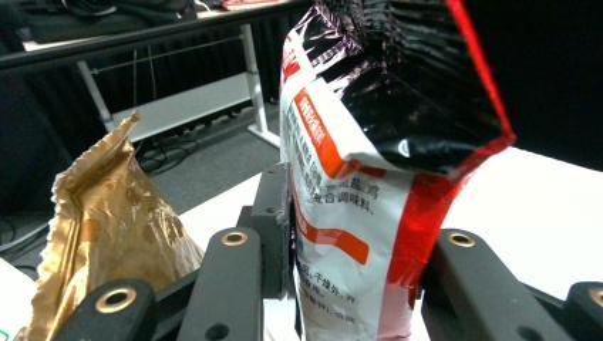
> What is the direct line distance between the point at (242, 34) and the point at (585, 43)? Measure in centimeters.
Best guess: 132.2 cm.
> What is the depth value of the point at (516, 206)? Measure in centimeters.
31.4 cm.
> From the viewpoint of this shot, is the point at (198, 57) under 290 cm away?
Yes
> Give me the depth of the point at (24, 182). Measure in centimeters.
I'd say 113.3 cm.
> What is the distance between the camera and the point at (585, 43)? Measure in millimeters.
The depth is 830 mm.
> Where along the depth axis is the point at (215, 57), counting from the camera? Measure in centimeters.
The depth is 172.9 cm.
